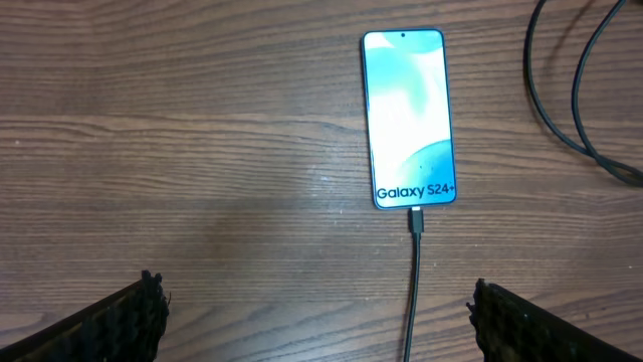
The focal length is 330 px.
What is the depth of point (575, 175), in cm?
31.0
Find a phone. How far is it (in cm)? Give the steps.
Position in the image: (403, 53)
Edge pixels: (402, 31), (416, 205)
Span in pixels = √((416 − 402)² + (205 − 31)²) = 175 px
Real span ≈ 15.6 cm
Distance from the camera = focal length × real span / span in pixels = 330 × 15.6 / 175 = 29.4 cm
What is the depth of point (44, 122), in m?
0.270
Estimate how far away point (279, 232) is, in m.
0.284
